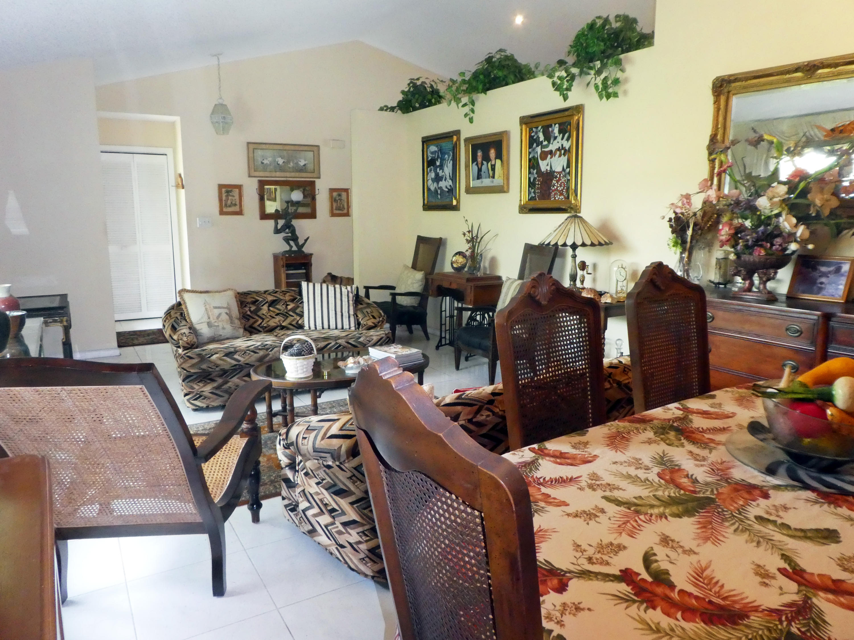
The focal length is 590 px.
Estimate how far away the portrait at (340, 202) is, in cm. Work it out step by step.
Opposite edges: (339, 188), (339, 216)
Actual size ≈ 38.7 cm
Apparent size = 216 - 188 = 28 px
Distance from the camera = focal length · actual size / apparent size = 590 · 38.7 / 28 = 815.5 cm
